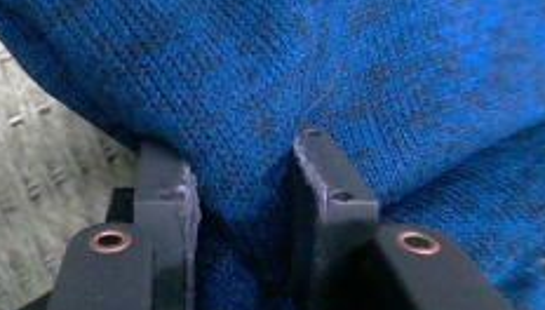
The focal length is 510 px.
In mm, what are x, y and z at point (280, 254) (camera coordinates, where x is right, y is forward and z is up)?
(1, 96, -18)

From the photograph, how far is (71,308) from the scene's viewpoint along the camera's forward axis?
5.6 centimetres

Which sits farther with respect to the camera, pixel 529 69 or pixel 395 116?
pixel 529 69

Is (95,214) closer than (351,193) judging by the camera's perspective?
No

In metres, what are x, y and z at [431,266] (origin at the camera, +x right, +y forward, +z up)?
(0.020, 0.071, -0.014)

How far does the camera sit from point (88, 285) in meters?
0.06

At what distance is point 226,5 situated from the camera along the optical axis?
95 mm

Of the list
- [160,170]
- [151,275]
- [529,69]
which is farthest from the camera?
[529,69]

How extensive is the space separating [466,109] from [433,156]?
20mm

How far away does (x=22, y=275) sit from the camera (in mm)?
174

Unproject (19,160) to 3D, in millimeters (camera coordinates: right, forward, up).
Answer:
(-94, 178, -3)

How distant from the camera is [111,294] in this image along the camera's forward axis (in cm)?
5.9

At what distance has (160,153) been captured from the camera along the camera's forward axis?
8.9cm

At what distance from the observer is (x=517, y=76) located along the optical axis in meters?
0.16

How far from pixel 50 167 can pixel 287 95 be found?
12.0cm

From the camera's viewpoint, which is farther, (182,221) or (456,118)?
(456,118)

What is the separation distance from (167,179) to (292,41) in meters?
0.04

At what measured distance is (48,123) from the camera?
18.2cm

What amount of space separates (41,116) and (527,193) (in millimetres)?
157

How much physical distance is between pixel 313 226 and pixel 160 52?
39 millimetres

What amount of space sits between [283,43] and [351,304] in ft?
0.15

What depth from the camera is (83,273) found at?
0.06m

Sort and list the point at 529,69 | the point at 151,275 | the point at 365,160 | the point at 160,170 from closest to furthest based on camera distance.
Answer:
the point at 151,275, the point at 160,170, the point at 365,160, the point at 529,69
